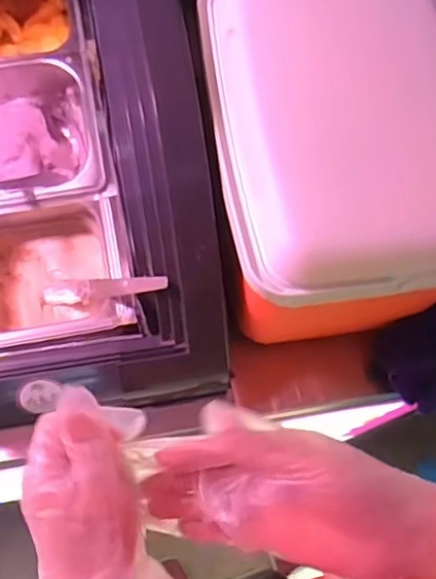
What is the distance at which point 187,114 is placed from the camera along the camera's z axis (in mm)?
558

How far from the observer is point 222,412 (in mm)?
360

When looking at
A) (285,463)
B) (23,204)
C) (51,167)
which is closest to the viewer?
(285,463)

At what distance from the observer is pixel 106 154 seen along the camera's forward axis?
703mm

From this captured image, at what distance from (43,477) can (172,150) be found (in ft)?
1.021

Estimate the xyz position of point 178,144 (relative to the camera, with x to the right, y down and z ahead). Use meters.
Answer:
(-0.034, -0.119, 0.555)

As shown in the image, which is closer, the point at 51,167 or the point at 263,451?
the point at 263,451

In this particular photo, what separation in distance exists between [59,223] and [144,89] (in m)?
0.205

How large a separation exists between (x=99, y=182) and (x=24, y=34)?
0.281m

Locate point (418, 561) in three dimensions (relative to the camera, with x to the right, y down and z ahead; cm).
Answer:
(11.2, 15.3, 33.3)

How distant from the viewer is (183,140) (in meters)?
0.555

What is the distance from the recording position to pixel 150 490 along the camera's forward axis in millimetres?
385

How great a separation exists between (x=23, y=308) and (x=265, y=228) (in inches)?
13.40

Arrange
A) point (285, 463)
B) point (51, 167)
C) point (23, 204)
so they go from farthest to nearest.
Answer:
point (51, 167)
point (23, 204)
point (285, 463)

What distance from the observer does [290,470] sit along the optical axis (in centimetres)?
34.3

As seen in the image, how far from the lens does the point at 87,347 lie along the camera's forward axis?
65.6 centimetres

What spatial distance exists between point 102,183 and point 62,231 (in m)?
0.073

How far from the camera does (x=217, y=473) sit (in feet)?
1.251

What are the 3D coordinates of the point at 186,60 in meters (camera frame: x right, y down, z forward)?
(-0.028, -0.191, 0.574)

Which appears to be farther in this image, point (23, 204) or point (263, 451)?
point (23, 204)

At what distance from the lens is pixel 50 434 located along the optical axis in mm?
357

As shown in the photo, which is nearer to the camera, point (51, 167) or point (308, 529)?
point (308, 529)

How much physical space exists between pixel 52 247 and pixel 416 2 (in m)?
0.431
